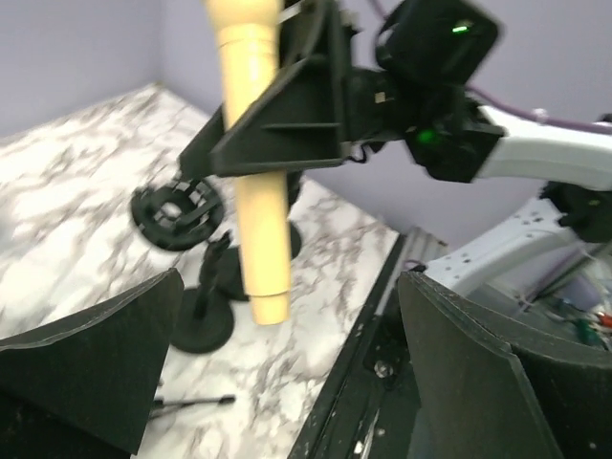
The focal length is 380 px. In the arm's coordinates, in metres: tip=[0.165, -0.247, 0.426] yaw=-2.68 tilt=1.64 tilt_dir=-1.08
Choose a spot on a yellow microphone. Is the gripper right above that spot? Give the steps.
Yellow microphone: pixel (245, 24)
Where the gripper would land: below the picture
Error right in the picture ~ -0.044 m
Error up in the picture ~ 0.140 m
Picture right, in the arm's axes = (cos(yaw), sin(yaw)) = (cos(-2.68), sin(-2.68)) = (-0.895, -0.445)
Picture up, in the arm's axes = (-sin(yaw), cos(yaw)) = (0.445, -0.895)
Move = error right * picture right + error up * picture up = -0.044 * (-0.895, -0.445) + 0.140 * (0.445, -0.895) = (0.102, -0.106) m
New position = tip + move = (0.165, -0.247) + (0.102, -0.106) = (0.267, -0.353) m
Distance to move = sqrt(0.102**2 + (-0.106)**2) = 0.147 m
Lined up (within 0.02 m)? 0.147 >= 0.02, so no
